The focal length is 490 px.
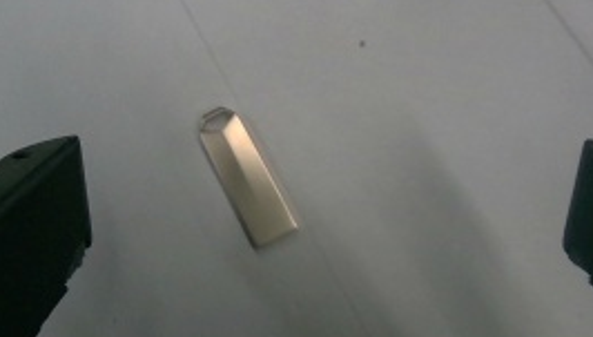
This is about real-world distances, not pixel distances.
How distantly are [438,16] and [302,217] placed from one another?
6.9cm

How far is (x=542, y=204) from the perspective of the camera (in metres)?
0.13

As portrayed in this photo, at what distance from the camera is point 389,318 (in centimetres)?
12.8

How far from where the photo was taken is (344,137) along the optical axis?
13.4 cm

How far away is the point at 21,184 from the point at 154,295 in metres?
0.07

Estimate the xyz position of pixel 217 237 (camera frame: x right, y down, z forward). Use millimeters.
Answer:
(-21, 18, 131)

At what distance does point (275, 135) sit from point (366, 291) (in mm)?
48

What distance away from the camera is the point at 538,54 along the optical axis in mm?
136

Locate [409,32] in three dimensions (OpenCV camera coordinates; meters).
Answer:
(0.032, -0.039, 0.138)

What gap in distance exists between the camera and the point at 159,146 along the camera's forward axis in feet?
0.44

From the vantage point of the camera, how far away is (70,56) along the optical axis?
13.8 cm

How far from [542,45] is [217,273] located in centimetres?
11.0

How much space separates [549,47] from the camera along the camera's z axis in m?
0.14

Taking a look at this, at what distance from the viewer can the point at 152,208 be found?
0.13 meters

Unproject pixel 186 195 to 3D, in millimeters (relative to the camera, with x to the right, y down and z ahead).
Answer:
(-30, 7, 133)

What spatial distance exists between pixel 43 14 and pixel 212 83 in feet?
0.19

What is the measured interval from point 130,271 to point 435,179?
85 millimetres

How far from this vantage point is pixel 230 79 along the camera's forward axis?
0.14m
